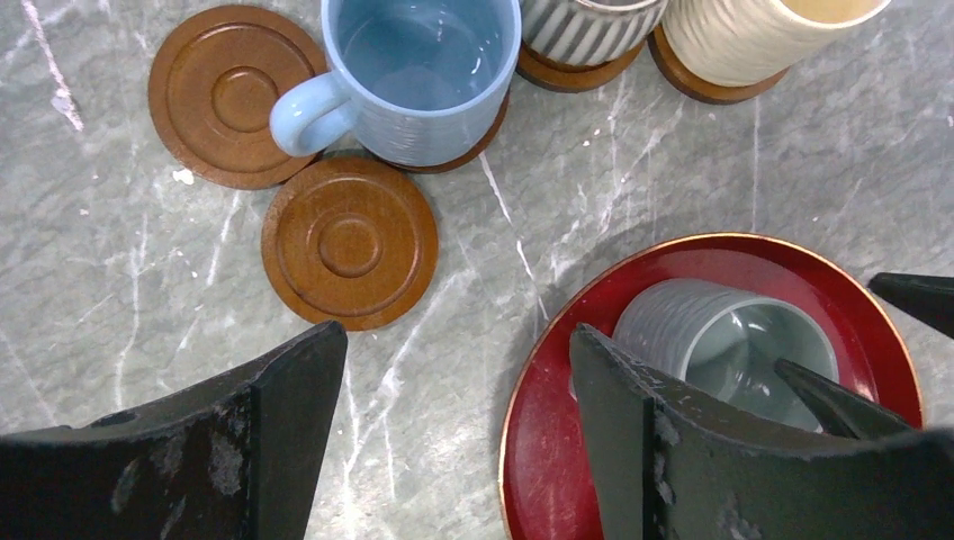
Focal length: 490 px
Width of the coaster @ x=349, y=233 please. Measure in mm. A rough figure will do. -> 108
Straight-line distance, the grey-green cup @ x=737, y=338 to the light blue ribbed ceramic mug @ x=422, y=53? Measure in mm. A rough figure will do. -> 283
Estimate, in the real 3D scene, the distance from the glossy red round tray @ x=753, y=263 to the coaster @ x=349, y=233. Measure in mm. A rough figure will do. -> 278
